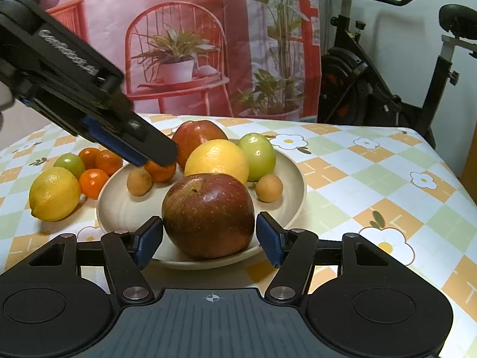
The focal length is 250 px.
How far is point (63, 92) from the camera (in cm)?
11.1
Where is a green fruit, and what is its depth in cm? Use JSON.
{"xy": [257, 147], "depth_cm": 24.2}
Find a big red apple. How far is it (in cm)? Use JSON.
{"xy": [207, 210], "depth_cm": 12.5}
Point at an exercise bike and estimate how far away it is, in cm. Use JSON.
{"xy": [355, 96], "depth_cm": 104.5}
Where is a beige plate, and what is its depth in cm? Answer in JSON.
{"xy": [120, 210], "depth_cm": 23.5}
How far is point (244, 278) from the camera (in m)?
0.161
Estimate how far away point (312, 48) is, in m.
1.062
